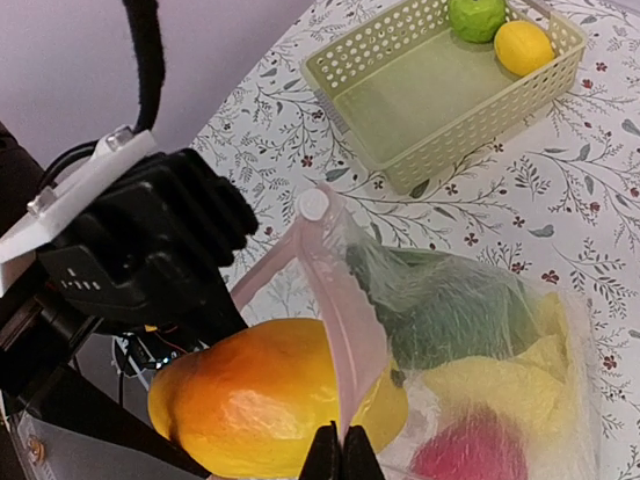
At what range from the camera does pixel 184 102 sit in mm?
640

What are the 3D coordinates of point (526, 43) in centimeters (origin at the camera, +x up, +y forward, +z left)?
(22.8, 37.4, -23.7)

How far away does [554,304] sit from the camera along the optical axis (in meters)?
0.32

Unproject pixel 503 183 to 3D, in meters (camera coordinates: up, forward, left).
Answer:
(0.061, 0.396, -0.200)

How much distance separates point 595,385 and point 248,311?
1.283 ft

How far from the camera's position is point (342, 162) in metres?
0.49

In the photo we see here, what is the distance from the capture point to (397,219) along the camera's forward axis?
0.43 meters

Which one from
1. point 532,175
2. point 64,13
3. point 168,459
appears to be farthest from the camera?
point 64,13

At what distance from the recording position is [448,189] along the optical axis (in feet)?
1.38

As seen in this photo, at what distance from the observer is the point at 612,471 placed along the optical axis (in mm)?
254

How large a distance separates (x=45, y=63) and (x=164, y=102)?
220 mm

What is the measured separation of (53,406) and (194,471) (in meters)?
0.06

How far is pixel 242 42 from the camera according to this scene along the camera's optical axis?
0.66 meters

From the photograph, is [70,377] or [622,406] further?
[622,406]

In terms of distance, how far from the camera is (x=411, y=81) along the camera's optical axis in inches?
19.19

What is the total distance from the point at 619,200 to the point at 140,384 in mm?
653

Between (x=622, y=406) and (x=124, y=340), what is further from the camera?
(x=124, y=340)

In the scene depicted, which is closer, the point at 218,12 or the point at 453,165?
the point at 453,165

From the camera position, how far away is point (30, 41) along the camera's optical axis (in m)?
0.40

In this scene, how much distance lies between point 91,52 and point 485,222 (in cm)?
58.7

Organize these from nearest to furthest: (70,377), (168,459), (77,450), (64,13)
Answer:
(70,377) < (168,459) < (64,13) < (77,450)

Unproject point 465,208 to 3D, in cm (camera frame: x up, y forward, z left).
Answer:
(3.4, 40.6, -15.7)

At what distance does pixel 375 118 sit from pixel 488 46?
0.623ft
